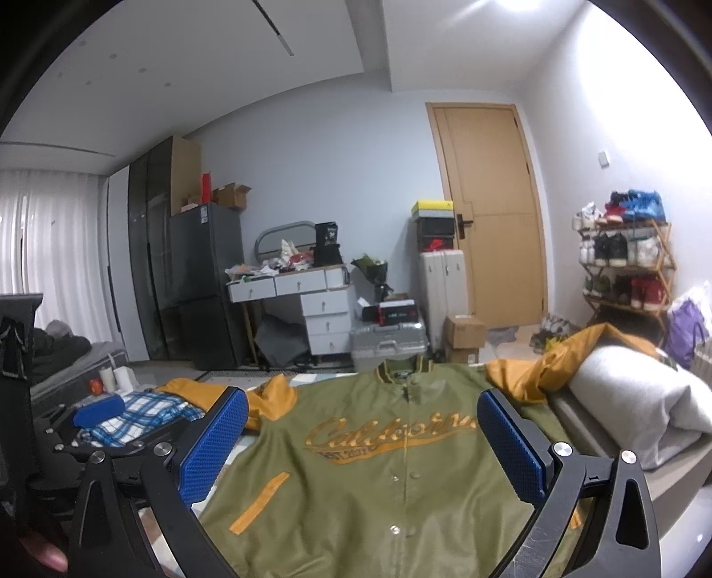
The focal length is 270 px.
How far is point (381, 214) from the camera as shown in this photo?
6.796ft

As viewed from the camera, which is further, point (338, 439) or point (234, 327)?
point (234, 327)

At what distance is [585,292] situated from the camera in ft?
3.85

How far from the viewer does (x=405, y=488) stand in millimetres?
307

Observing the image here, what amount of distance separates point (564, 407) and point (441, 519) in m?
0.27

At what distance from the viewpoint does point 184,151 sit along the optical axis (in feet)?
6.10

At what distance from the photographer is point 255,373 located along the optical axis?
73.77 inches

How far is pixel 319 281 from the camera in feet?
5.92

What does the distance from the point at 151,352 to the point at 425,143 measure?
3259 millimetres

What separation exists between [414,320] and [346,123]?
173.3cm

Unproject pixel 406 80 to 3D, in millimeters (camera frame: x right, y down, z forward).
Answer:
(340, -1840, 1660)

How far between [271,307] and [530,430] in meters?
2.29

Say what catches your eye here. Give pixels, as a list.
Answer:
- rolled grey blanket [631,400]

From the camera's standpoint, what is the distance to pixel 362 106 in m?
1.90

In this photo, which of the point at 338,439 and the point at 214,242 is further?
the point at 214,242

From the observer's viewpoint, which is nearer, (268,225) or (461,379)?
(461,379)

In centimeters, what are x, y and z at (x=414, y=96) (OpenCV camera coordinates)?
(42.1, -180.7, 183.4)

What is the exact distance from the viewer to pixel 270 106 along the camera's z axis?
6.382 ft
